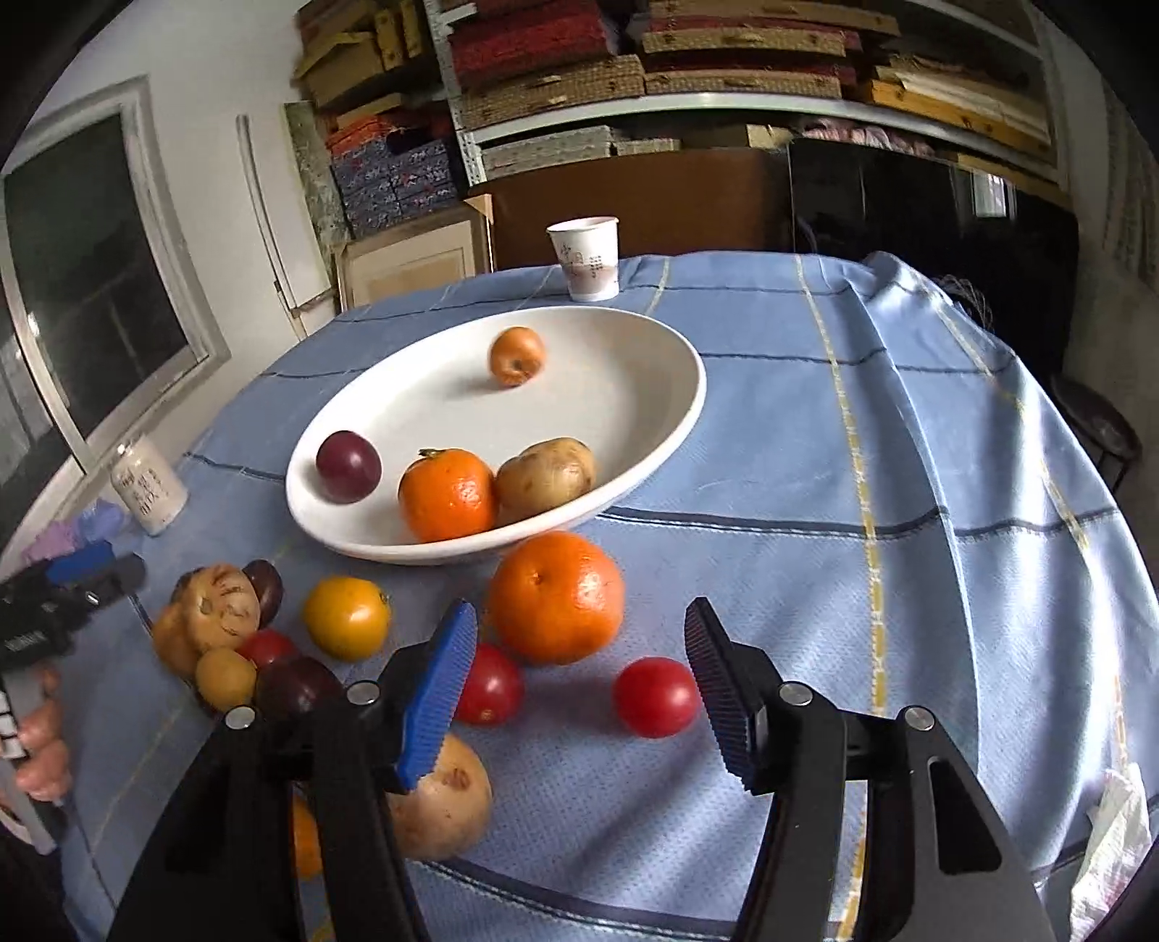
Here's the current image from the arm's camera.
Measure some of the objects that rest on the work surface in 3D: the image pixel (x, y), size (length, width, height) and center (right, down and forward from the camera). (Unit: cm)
yellow tomato: [348, 618], [3.6, 2.7, 3.4], [-9.4, 6.4, 16.2] cm

